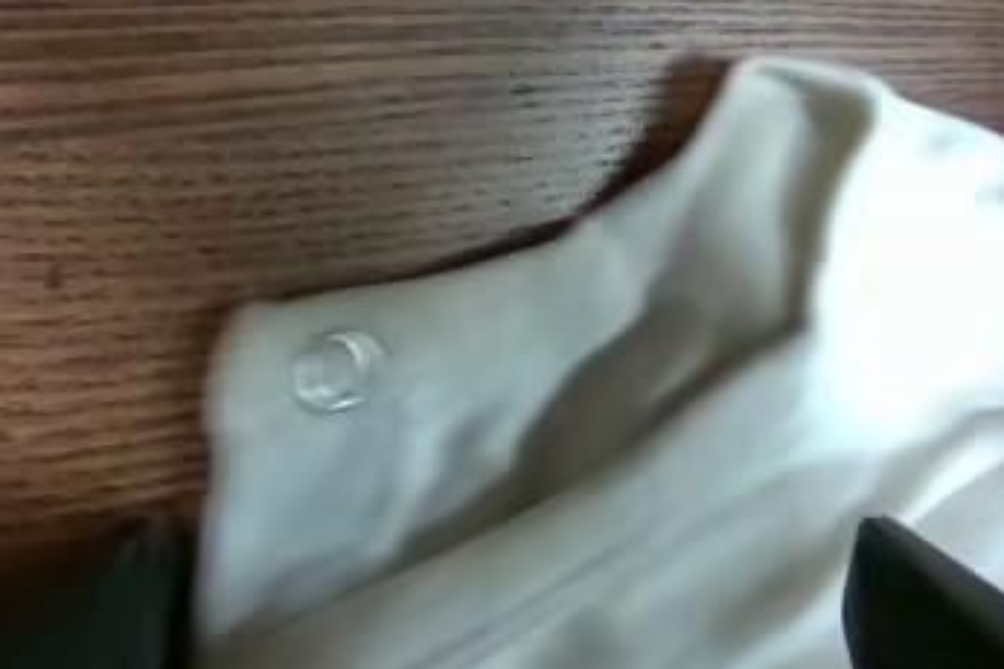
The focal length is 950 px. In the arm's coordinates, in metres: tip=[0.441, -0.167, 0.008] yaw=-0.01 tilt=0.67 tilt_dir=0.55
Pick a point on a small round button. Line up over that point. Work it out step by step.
Small round button: pixel (339, 362)
Where the gripper would land: (405, 493)
Error right in the picture ≈ -0.008 m
Error up in the picture ≈ 0.017 m
Picture right, in the arm's axes = (cos(yaw), sin(yaw)) = (cos(-0.01), sin(-0.01)) = (1.000, -0.010)
Picture up, in the arm's axes = (-sin(yaw), cos(yaw)) = (0.010, 1.000)
Move = error right × picture right + error up × picture up = -0.008 × (1.000, -0.010) + 0.017 × (0.010, 1.000) = (-0.008, 0.017) m
Target = tip + move = (0.441, -0.167) + (-0.008, 0.017) = (0.433, -0.150) m
Distance to move = √((-0.008)² + 0.017²) = 0.019 m
Lined up already (within 0.02 m)? 0.019 < 0.02, so yes
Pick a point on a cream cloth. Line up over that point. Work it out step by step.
Cream cloth: pixel (912, 318)
Where the gripper would land: (405, 493)
Error right in the picture ≈ 0.097 m
Error up in the picture ≈ 0.011 m
Picture right, in the arm's axes = (cos(yaw), sin(yaw)) = (cos(-0.01), sin(-0.01)) = (1.000, -0.010)
Picture up, in the arm's axes = (-sin(yaw), cos(yaw)) = (0.010, 1.000)
Move = error right × picture right + error up × picture up = 0.097 × (1.000, -0.010) + 0.011 × (0.010, 1.000) = (0.097, 0.010) m
Target = tip + move = (0.441, -0.167) + (0.097, 0.010) = (0.538, -0.157) m
Distance to move = √(0.097² + 0.010²) = 0.098 m
Lined up already (within 0.02 m)? 0.098 ≥ 0.02, so no
